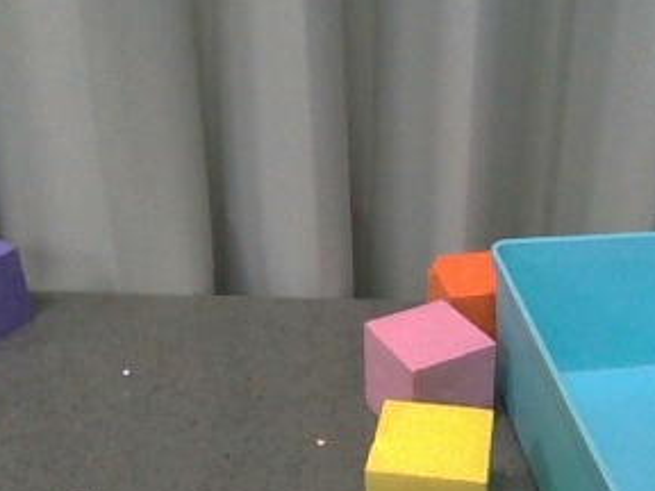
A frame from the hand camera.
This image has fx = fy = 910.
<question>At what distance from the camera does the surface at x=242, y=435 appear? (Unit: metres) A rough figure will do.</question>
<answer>0.56</answer>
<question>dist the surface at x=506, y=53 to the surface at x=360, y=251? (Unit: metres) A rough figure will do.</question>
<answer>0.20</answer>
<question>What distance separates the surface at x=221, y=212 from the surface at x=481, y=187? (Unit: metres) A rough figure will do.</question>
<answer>0.21</answer>
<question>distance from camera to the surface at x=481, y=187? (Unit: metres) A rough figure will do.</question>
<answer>0.69</answer>
